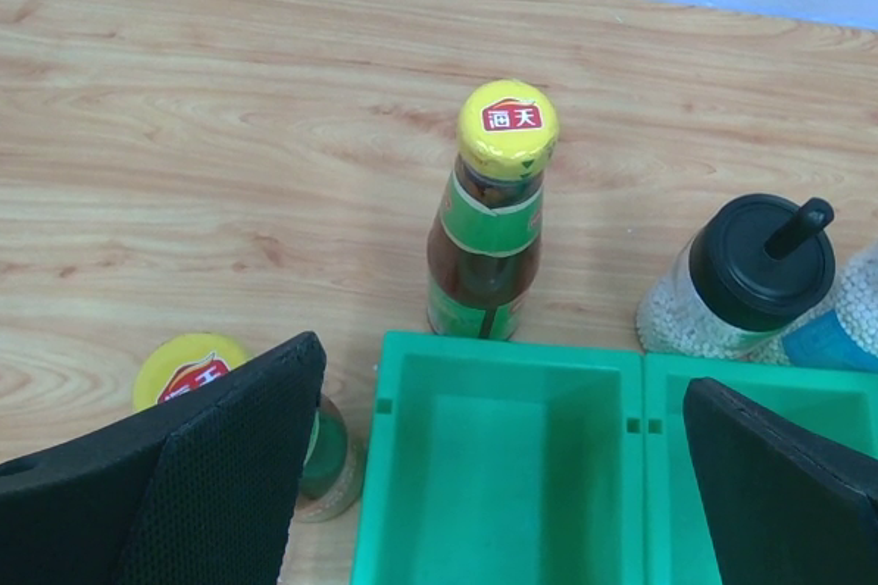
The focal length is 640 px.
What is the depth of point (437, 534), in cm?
33.2
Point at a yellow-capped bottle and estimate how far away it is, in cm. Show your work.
Location: (486, 227)
Opposite edges: (441, 201), (540, 217)
Size in pixels = √((540 − 441)² + (217 − 201)²) = 100 px
Real size ≈ 3.8 cm
Distance from the camera = focal length × real size ÷ size in pixels = 640 × 3.8 ÷ 100 = 24.3 cm
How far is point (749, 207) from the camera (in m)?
0.298
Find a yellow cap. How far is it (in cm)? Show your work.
Location: (508, 116)
Opposite edges: (490, 178), (523, 82)
Size in pixels = √((523 − 490)² + (178 − 82)²) = 102 px
Real size ≈ 3.4 cm
Distance from the camera = focal length × real size ÷ size in pixels = 640 × 3.4 ÷ 102 = 21.3 cm
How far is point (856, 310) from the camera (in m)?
0.290
